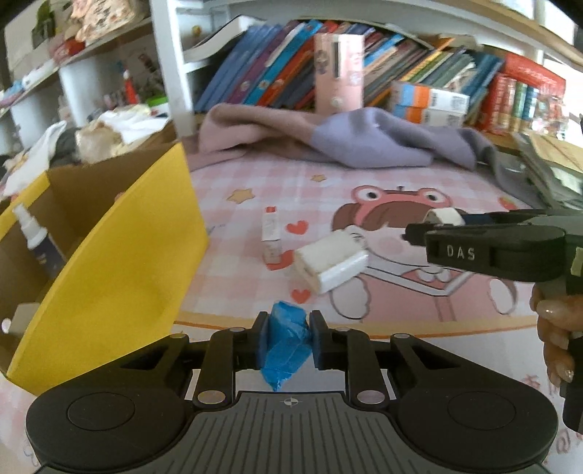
Is the larger white charger block at x=329, y=262 too wide for the robot's fingers, which open to 10 centimeters? Reply YES or NO. -> NO
As the camera sees it, how much left or right, up or down, and forward or back does the small red-and-white carton at x=272, y=233 need to travel to get to the larger white charger block at x=329, y=262? I need it in cm. Positive means right and down and forward. -> [+4.9, +2.6, -2.4]
